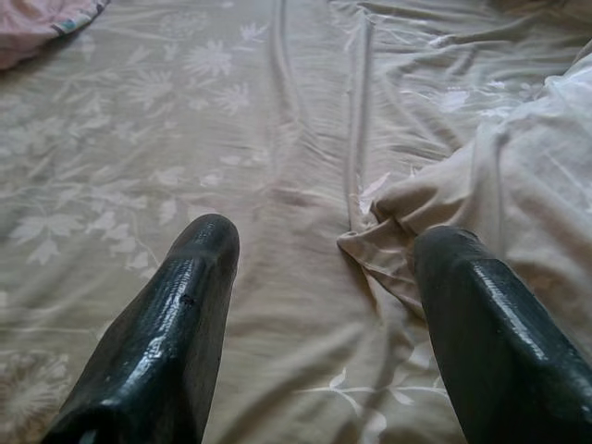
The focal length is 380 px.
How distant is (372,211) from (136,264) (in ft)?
0.864

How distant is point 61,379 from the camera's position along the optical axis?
33.8 centimetres

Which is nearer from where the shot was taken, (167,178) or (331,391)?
(331,391)

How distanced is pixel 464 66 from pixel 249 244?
482 mm

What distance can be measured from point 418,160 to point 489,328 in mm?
455

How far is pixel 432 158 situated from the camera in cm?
49.4

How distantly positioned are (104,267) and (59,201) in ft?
0.393

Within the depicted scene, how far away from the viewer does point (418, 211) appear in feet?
1.173

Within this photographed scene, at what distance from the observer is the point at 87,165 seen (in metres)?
0.478

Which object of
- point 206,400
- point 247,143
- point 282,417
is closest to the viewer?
point 206,400

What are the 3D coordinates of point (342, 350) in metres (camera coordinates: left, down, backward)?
(-0.040, 0.122, -0.352)

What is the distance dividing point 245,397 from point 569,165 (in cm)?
36.9

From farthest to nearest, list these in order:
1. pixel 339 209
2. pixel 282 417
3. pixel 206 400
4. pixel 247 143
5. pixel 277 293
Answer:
pixel 247 143, pixel 339 209, pixel 277 293, pixel 282 417, pixel 206 400

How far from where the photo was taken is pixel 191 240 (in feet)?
0.281

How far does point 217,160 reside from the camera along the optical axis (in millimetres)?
486

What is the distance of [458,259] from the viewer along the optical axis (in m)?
0.078

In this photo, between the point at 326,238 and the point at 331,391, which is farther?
the point at 326,238

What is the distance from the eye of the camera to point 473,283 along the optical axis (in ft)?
0.231

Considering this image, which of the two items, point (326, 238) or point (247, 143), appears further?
point (247, 143)

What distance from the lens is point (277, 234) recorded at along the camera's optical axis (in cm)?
42.0

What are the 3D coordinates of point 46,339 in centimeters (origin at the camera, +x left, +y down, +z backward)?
(24.6, 11.5, -35.5)

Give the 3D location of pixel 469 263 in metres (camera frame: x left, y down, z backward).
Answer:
(-0.034, 0.008, -0.075)

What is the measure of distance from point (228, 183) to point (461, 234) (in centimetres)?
39.5
